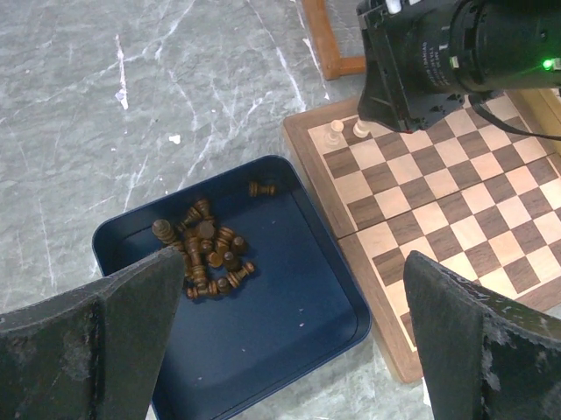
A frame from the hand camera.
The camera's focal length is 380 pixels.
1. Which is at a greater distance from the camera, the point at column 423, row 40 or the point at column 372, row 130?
The point at column 372, row 130.
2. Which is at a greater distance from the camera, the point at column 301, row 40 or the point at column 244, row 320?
The point at column 301, row 40.
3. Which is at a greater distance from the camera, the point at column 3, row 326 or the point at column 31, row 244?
The point at column 31, row 244.
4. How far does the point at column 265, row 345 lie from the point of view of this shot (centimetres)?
35 centimeters.
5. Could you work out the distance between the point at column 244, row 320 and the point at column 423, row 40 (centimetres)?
27 centimeters.
